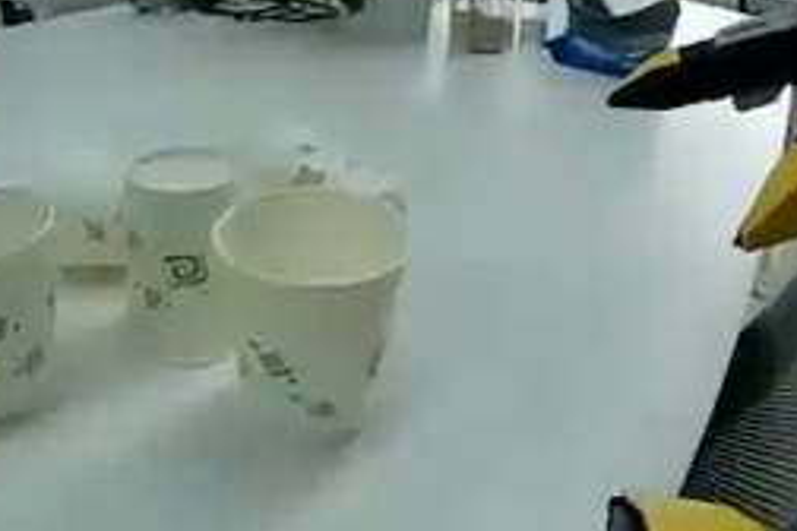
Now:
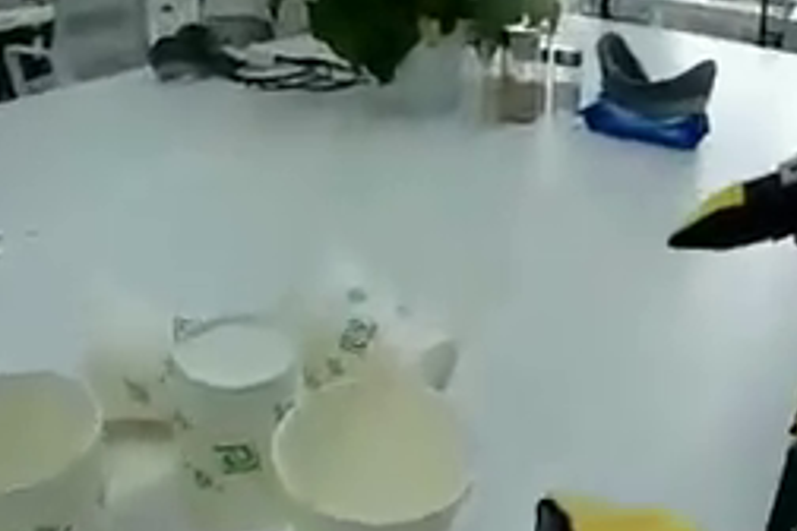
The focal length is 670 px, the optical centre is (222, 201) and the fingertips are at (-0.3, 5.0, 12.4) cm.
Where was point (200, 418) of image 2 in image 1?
[151, 233]
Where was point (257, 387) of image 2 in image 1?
[204, 192]
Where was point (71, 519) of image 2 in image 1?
[20, 316]
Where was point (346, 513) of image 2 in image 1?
[280, 279]
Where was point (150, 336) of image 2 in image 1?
[109, 186]
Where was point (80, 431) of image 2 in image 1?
[31, 227]
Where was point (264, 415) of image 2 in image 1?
[211, 223]
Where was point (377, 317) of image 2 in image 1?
[327, 168]
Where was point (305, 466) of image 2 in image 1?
[243, 243]
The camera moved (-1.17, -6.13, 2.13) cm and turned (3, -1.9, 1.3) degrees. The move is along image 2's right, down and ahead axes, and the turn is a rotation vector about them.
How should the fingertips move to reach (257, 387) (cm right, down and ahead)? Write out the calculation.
Same point in image 1: (204, 192)
Lens distortion: small
Corrected for the turn = (204, 192) rotated by (-3, 1.9, -1.3) degrees = (226, 227)
Disparity in y = 227 - 387 = -160 px
Pixels from centre = 227 - 201 = 26 px
Depth = (focal length * move down - pixels from centre * move ahead) / disparity = (670 * (-6.13) - 26 * 2.13) / (-160) = (-4107.1 - 55.38) / (-160) = -4162.48 / (-160) = 26.0 cm
Right of the camera ~ 1.4 cm
Down from the camera ~ 7.4 cm
Offset = (right, down, depth) - fingertips = (1.4, 7.4, 26.0) - (-0.3, 5.0, 12.4) = (1.7, 2.4, 13.6) cm
Would closing now pinch that exact spot? no
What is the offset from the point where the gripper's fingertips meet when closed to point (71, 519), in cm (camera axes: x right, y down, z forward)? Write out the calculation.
Same point in image 1: (20, 316)
Lens distortion: too large to triangulate
Depth by eye ~ 22.5 cm
Right of the camera ~ -5.6 cm
Down from the camera ~ 11.9 cm
Offset = (right, down, depth) - fingertips = (-5.6, 11.9, 22.5) - (-0.3, 5.0, 12.4) = (-5.3, 6.9, 10.1) cm
Would closing now pinch that exact spot? no
